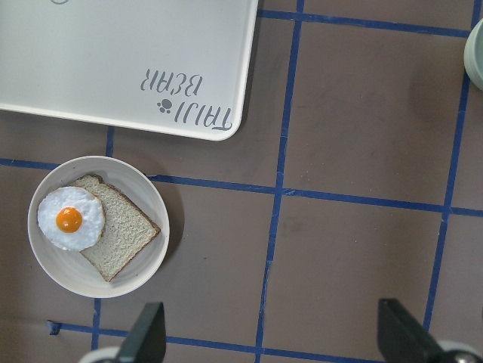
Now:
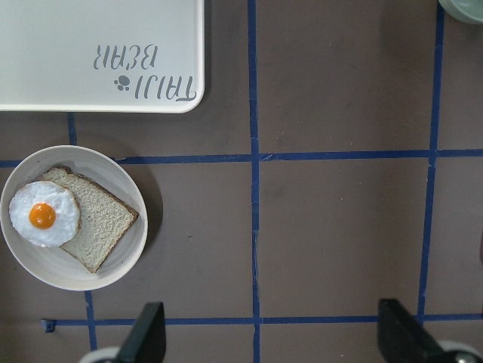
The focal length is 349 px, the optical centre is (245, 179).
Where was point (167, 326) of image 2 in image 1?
[169, 344]
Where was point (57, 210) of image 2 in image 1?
[84, 216]
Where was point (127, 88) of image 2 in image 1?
[168, 111]
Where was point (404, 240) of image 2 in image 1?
[411, 289]
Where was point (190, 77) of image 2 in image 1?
[228, 109]
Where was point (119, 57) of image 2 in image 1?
[166, 82]
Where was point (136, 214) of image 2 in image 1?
[158, 230]
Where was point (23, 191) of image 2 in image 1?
[54, 194]
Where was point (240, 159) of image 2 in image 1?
[264, 190]
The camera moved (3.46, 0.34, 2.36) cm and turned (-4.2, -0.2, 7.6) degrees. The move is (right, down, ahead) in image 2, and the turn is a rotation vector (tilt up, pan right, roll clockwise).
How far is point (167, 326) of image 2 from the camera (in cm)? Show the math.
Match in image 1: (169, 344)
Lens distortion: small
Corrected for the turn = (169, 344) rotated by (4.2, 0.2, -7.6) degrees = (193, 322)
Shift in x = 193 - 167 = 26 px
Pixels from centre = 193 - 245 = -52 px
Depth = (focal length · move right - pixels from centre · move ahead) / shift = (349 · 3.46 - (-52) · 2.36) / 26 = (1207.54 - (-122.72)) / 26 = 1330.26 / 26 = 51.2 cm
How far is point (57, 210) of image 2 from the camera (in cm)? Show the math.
Match in image 1: (84, 216)
Lens distortion: small
Corrected for the turn = (84, 216) rotated by (4.2, 0.2, -7.6) degrees = (91, 211)
Shift in x = 91 - 57 = 34 px
Pixels from centre = 91 - 245 = -154 px
Depth = (focal length · move right - pixels from centre · move ahead) / shift = (349 · 3.46 - (-154) · 2.36) / 34 = (1207.54 - (-363.44)) / 34 = 1570.98 / 34 = 46.2 cm
